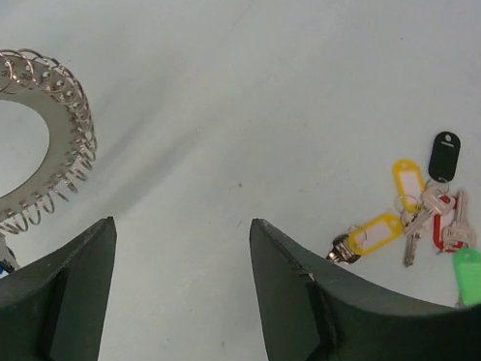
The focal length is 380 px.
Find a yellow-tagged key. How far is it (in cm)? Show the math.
Position in the image: (381, 230)
Opposite edges: (351, 247), (399, 221)
Span in the image = √((399 - 351)² + (247 - 221)²) = 55 px
Physical span ≈ 4.8 cm
Distance = focal length · physical span / span in the image = 380 · 4.8 / 55 = 33.2 cm
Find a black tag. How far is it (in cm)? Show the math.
Position in the image: (446, 146)
Opposite edges: (432, 154), (457, 159)
Span in the image = √((457 - 432)² + (159 - 154)²) = 25 px
Physical span ≈ 2.1 cm
Distance = focal length · physical span / span in the image = 380 · 2.1 / 25 = 31.9 cm
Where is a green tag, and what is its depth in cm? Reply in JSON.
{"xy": [469, 264], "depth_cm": 30.2}
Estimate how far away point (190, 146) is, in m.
0.390
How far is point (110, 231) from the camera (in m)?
0.141
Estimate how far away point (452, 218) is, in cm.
31.9
